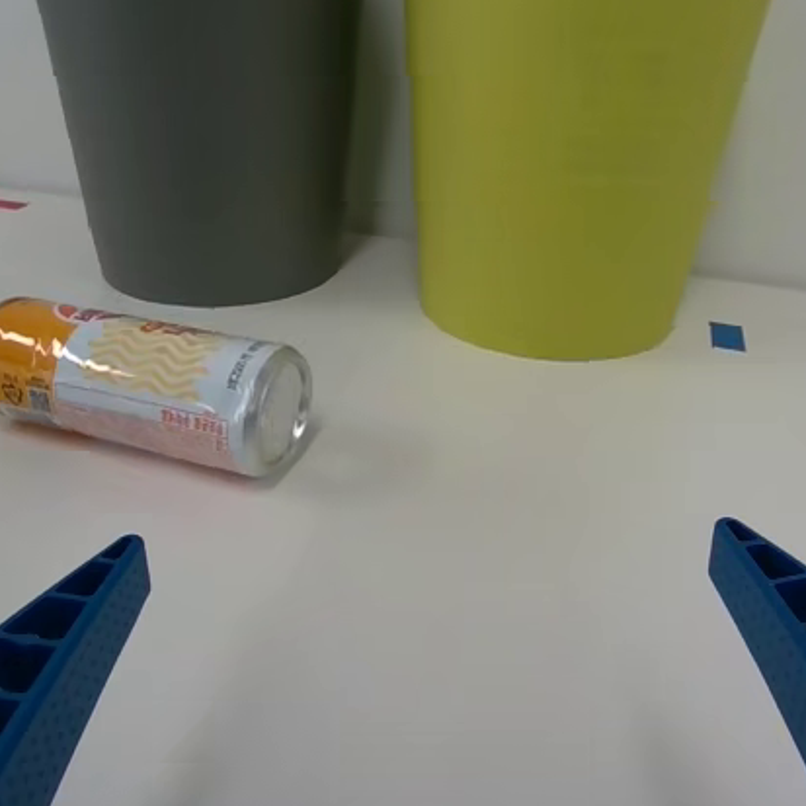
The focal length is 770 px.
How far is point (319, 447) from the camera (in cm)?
32.9
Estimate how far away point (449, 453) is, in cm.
33.1
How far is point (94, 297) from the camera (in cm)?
46.1
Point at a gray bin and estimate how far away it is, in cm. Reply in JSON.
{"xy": [203, 67], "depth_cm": 39.1}
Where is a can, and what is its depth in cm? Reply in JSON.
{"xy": [184, 393], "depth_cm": 28.3}
